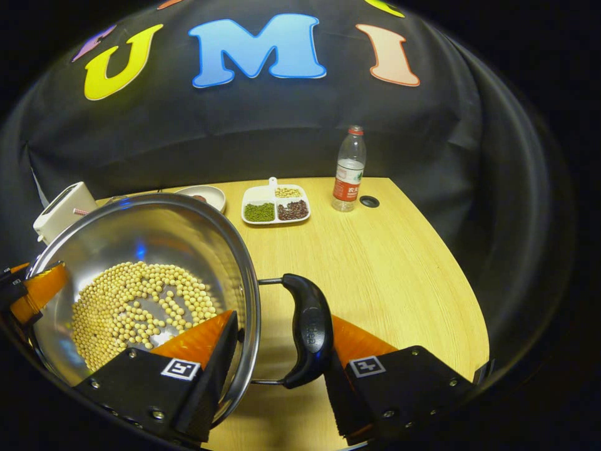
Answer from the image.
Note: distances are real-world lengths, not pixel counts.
the spot at <183, 104>–the spot at <195, 189> distance: 0.285 metres
farther from lens, the pot at <144, 250> or the wooden table at <381, 264>: the wooden table
point-to-point distance the wooden table at <381, 264>–the pot at <144, 250>: 0.380 metres
spatial distance the spot at <309, 126> to the spot at <196, 99>: 0.315 metres
